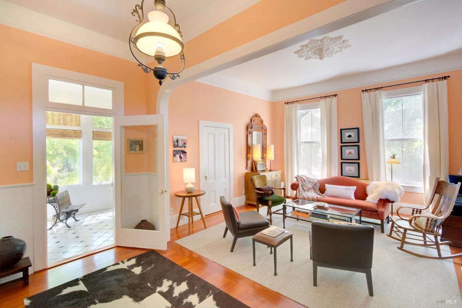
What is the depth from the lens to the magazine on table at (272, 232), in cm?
277.9
